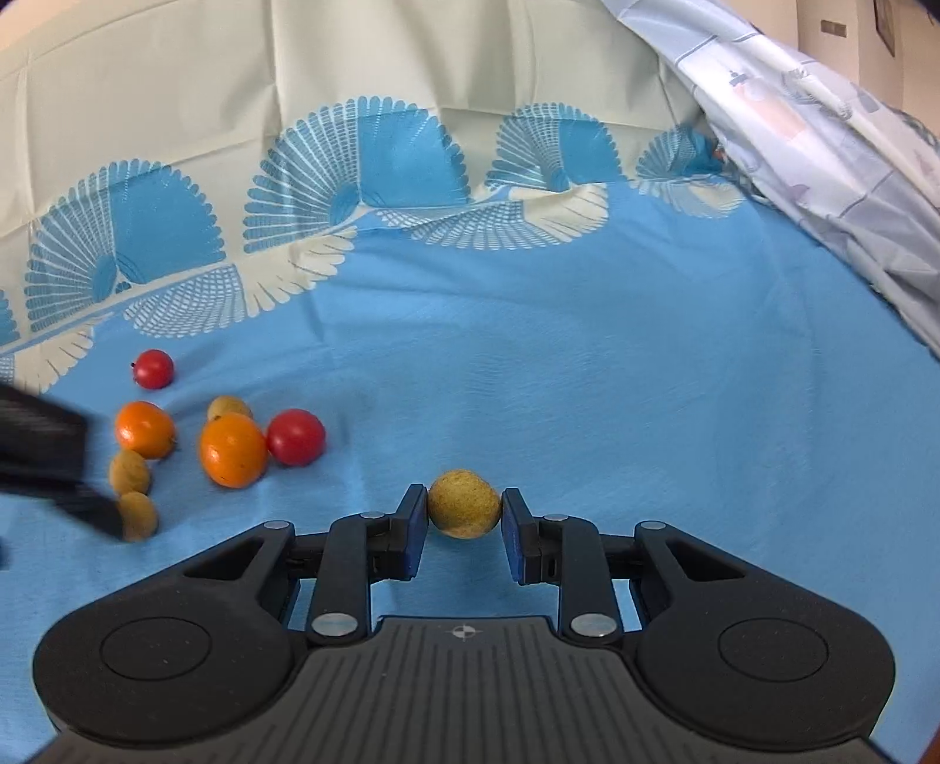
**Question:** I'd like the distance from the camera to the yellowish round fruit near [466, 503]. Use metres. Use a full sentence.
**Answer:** Looking through the camera, the yellowish round fruit near [466, 503] is about 0.132 m away.

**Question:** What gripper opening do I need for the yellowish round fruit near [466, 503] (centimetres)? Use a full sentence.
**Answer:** The width of the yellowish round fruit near [466, 503] is 2.4 cm.

